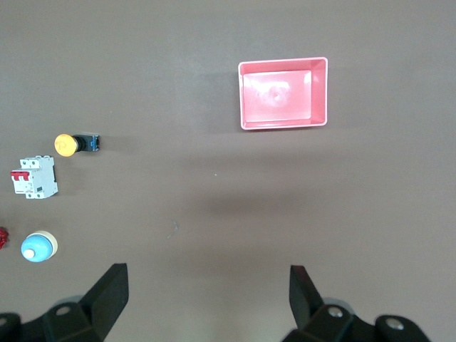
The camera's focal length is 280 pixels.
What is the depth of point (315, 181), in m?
0.55
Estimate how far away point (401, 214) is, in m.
0.56
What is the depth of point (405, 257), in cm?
58.3
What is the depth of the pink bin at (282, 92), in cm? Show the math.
True size ≈ 15.1 cm
Edge pixels: (240, 95), (326, 91)
Size in pixels = √((326 − 240)² + (95 − 91)²) = 86 px
Distance = focal length × true size / size in pixels = 280 × 15.1 / 86 = 49.2 cm
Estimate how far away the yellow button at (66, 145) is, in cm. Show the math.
True size ≈ 3.9 cm
Edge pixels: (57, 136), (73, 152)
Size in pixels = √((73 − 57)² + (152 − 136)²) = 23 px
Distance = focal length × true size / size in pixels = 280 × 3.9 / 23 = 47.5 cm
